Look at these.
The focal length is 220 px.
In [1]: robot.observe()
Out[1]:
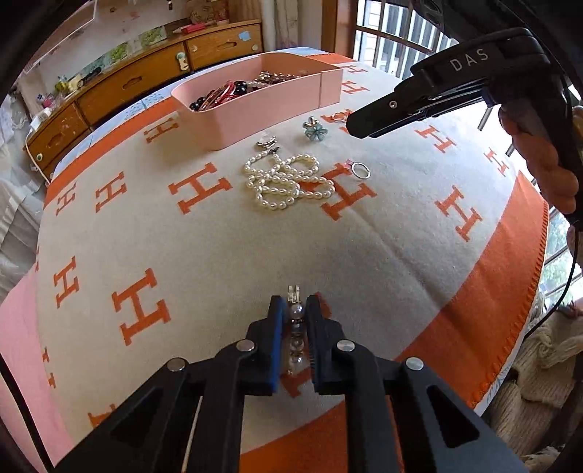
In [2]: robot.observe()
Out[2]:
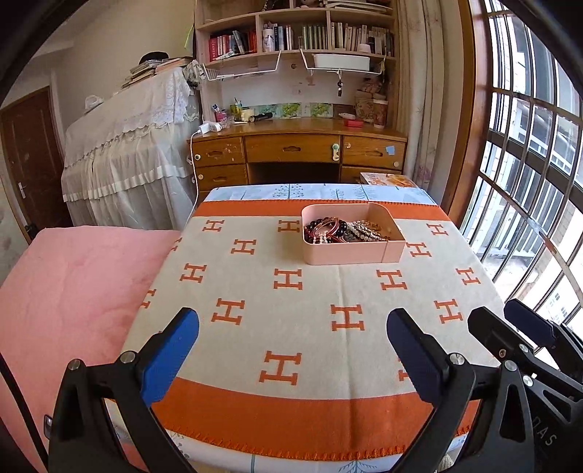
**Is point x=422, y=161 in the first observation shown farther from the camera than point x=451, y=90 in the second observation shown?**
nope

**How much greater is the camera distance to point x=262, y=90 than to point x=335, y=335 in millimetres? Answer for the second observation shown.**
1010mm

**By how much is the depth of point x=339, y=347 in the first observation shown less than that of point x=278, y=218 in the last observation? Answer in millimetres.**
428mm

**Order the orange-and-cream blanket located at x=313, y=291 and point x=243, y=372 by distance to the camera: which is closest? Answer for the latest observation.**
point x=243, y=372

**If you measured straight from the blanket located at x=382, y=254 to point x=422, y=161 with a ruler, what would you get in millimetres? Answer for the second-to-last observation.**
126mm

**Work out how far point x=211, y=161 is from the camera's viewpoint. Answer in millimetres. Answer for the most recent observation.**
1138mm

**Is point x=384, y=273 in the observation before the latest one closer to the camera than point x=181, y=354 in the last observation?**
nope

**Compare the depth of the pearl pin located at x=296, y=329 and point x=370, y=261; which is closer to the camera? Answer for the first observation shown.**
the pearl pin located at x=296, y=329

